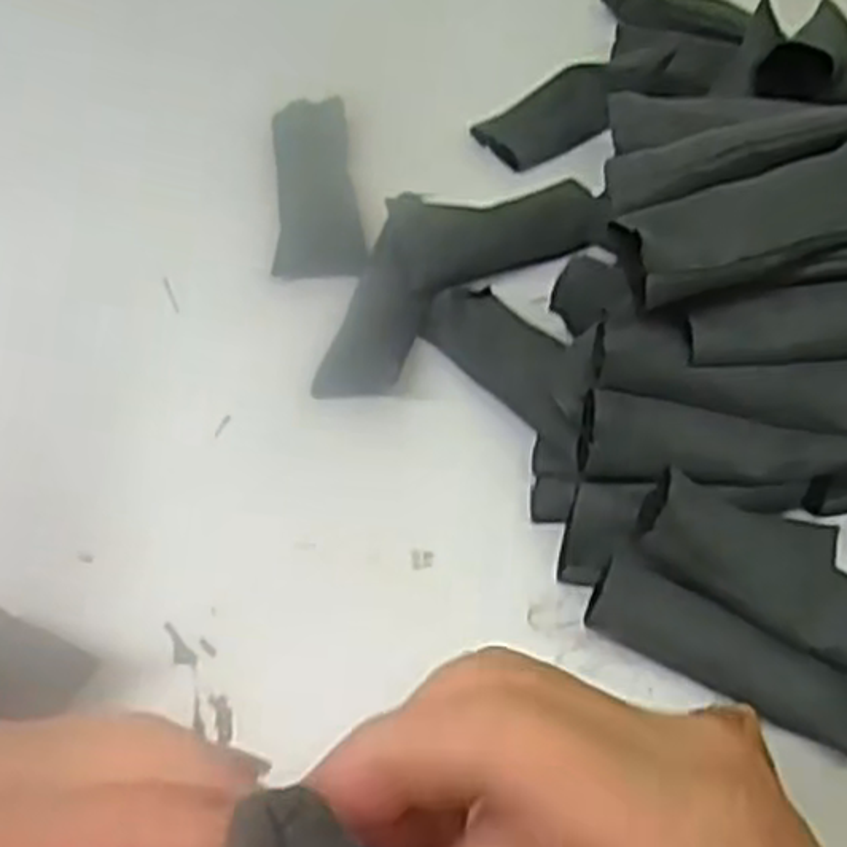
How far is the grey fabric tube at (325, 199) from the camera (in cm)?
53.7
